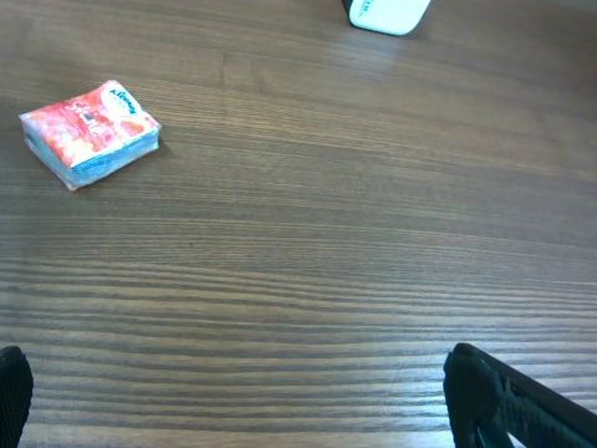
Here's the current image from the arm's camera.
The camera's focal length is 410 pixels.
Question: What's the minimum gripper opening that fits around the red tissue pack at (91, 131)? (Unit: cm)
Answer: 7.6 centimetres.

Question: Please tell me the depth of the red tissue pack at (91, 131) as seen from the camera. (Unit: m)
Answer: 0.252 metres.

